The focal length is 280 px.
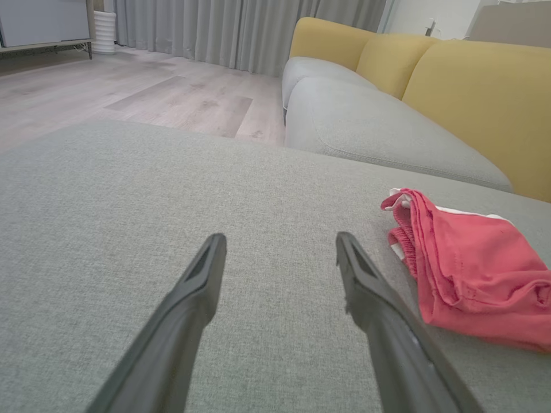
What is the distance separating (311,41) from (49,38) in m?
2.05

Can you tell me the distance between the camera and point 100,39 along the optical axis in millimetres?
2678

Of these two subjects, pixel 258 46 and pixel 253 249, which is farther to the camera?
pixel 258 46

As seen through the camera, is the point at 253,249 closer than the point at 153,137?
Yes

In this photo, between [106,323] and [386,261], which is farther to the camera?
[386,261]

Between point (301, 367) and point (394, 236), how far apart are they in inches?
6.10

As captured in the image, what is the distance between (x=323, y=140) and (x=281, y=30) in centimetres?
323.7

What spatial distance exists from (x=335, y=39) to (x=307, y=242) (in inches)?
110.25

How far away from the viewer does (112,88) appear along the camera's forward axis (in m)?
1.88

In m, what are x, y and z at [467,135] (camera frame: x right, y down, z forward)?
(0.682, -0.254, 0.982)

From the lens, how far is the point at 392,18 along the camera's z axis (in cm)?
284.1

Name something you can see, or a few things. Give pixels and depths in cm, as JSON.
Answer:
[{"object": "folded red garment", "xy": [487, 276], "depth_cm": 19.4}]

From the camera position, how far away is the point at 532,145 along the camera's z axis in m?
0.72

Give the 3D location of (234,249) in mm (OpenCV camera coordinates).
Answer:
(-35, 37, 237)

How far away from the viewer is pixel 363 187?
0.37 m

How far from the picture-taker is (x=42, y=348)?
6.11 inches

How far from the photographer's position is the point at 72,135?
39.4 cm

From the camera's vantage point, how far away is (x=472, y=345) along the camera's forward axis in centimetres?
20.2
